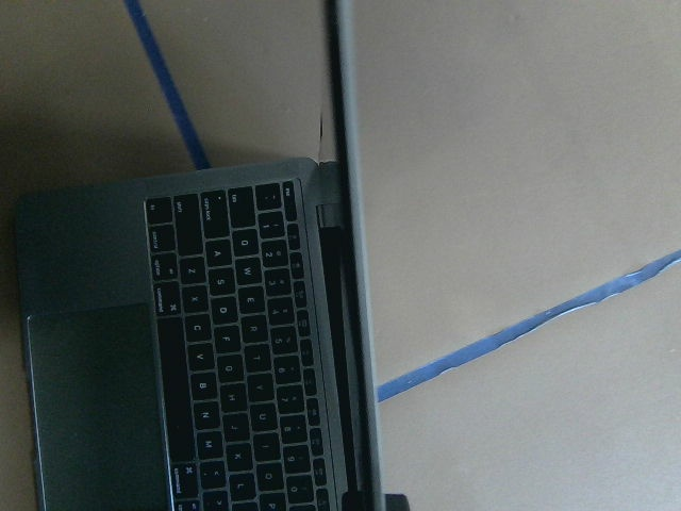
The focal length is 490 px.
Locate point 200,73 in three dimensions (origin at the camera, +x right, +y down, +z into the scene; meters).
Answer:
(-0.099, -0.130, 0.349)

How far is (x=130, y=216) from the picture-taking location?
1.057 ft

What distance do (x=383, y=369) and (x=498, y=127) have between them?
0.605 ft

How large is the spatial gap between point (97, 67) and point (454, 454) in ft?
1.200

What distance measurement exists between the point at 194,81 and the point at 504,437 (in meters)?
0.324

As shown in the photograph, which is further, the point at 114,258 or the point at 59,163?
the point at 59,163

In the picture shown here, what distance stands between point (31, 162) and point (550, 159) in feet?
1.191

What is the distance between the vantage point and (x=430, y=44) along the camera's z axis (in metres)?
0.346

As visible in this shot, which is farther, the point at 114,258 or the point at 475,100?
the point at 475,100

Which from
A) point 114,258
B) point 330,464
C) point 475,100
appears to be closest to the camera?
point 330,464

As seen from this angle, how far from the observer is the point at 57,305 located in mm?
324

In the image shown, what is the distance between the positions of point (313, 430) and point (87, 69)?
0.965ft

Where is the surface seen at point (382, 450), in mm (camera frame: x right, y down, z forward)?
(28, 129, 332)

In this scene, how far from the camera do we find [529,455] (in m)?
0.329

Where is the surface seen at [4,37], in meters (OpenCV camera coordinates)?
(-0.243, -0.160, 0.355)

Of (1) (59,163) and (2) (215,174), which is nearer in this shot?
(2) (215,174)

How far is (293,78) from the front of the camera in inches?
13.68

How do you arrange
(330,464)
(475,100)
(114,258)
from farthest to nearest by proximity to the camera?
1. (475,100)
2. (114,258)
3. (330,464)

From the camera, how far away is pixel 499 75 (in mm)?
343

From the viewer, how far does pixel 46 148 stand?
35.0cm

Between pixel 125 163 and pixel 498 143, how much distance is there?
0.260 meters

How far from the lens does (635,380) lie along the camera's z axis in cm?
33.0

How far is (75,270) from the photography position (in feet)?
1.065
